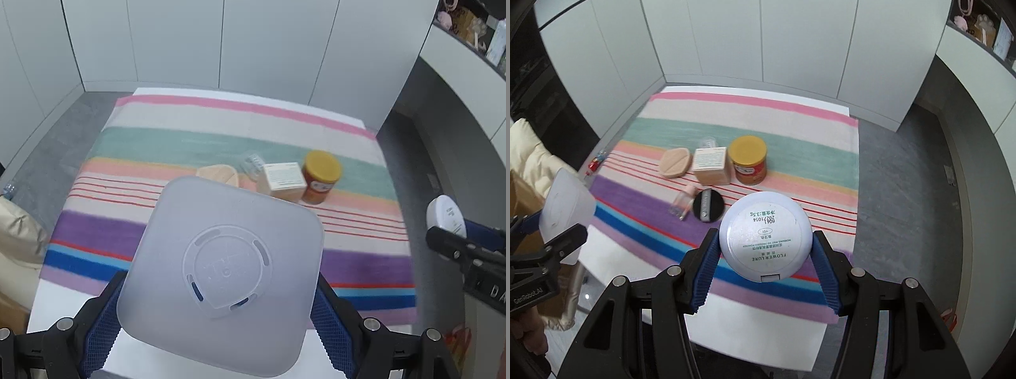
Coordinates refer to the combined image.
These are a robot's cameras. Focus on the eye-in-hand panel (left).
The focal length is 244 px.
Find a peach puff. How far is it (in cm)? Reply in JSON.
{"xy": [219, 174], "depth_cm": 35.1}
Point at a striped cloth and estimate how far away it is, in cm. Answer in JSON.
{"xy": [139, 140], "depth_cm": 40.7}
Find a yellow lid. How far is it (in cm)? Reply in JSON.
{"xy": [321, 177], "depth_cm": 30.3}
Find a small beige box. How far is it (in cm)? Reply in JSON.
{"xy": [284, 177], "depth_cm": 31.0}
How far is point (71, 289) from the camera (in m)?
0.27
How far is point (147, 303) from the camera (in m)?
0.09
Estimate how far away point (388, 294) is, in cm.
27.6
